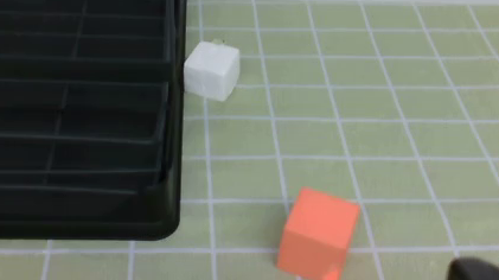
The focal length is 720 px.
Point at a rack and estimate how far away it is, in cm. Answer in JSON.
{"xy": [13, 125], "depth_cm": 46.3}
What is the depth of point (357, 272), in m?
0.419
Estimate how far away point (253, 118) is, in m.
0.521
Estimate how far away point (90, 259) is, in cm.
41.4
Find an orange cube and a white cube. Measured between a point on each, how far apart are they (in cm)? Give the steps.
Orange cube: pixel (319, 234), depth ≈ 38.6 cm
White cube: pixel (211, 70), depth ≈ 51.5 cm
Offset across the image ≈ 11.2 cm
Depth offset = 51.5 - 38.6 = 12.9 cm
Total distance = √(offset across the image² + depth offset²) = √(11.2² + 12.9²) = 17.1 cm
